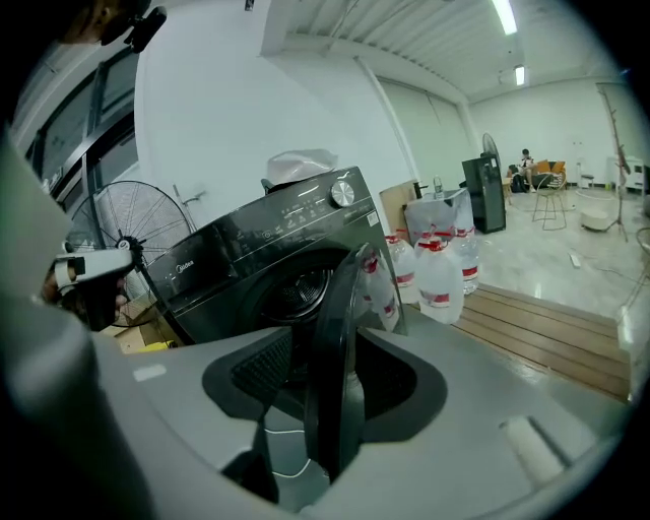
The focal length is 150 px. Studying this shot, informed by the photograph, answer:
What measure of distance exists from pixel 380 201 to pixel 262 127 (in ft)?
3.746

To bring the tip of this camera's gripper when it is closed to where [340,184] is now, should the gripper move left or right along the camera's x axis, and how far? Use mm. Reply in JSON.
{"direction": "right", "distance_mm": 43}

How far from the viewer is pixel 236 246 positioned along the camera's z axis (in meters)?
0.284

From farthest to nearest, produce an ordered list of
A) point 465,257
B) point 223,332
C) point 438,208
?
point 438,208, point 465,257, point 223,332

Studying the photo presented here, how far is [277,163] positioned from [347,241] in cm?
25.8

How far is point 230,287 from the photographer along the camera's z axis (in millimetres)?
289

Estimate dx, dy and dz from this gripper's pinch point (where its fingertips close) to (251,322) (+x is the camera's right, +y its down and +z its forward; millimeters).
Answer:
(-158, 95, 200)

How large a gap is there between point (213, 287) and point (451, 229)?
4.744 ft

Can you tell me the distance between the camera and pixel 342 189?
350mm

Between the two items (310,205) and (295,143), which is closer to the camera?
(310,205)

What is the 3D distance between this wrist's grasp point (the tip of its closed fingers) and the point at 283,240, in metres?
0.243

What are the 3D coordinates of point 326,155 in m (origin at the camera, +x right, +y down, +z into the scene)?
(0.002, -0.261, 0.361)

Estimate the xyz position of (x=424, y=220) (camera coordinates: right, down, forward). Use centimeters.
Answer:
(87.9, -31.1, 122.0)

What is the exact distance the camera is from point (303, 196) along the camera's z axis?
0.328 m

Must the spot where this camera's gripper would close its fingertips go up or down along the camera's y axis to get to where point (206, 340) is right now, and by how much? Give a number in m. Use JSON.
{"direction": "down", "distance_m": 0.146}

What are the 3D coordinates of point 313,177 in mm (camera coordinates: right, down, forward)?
(-29, -187, 342)

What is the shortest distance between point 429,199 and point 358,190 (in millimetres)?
1255

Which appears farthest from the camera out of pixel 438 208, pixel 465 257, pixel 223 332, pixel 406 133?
pixel 406 133

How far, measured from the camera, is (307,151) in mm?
343

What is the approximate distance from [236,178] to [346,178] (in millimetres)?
871

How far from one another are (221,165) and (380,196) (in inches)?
50.91

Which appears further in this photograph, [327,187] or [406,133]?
[406,133]

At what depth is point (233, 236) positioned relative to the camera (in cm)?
28.0

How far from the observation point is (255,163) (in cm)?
89.8

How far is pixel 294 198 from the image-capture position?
320 mm

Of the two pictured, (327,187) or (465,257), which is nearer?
(327,187)

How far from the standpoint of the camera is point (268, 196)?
299 mm
